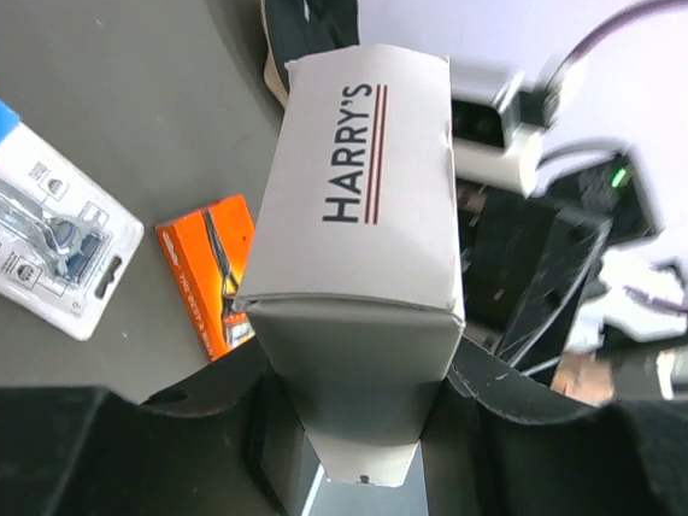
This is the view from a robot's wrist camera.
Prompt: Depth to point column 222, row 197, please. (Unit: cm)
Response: about 47.7 cm

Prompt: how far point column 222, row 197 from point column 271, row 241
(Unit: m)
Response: about 0.422 m

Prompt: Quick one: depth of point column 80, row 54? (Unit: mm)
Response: about 359 mm

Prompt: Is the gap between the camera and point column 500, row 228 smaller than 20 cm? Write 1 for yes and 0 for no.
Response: 0

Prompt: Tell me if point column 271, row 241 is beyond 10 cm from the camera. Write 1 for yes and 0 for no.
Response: 0

